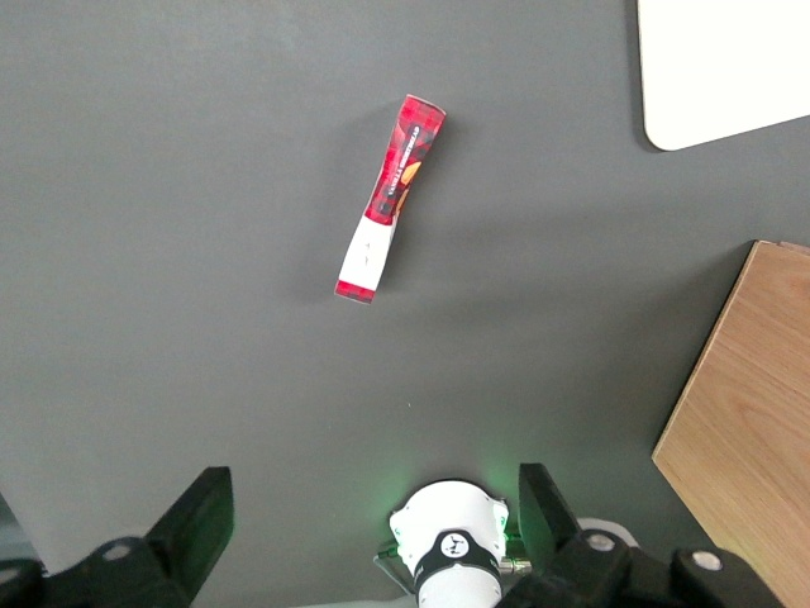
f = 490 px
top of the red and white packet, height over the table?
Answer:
about 96 millimetres
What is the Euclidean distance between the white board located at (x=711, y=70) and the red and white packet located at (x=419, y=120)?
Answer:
about 344 millimetres
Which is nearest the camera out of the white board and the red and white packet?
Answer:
the red and white packet
